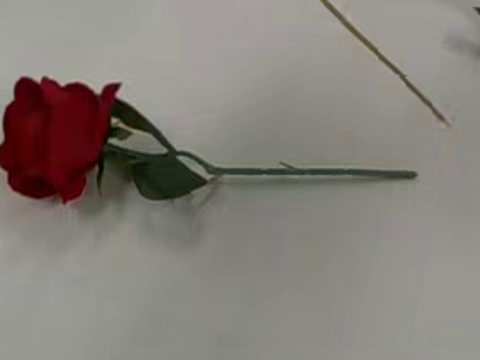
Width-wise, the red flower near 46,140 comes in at 66 mm.
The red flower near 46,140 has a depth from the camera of 412 mm.
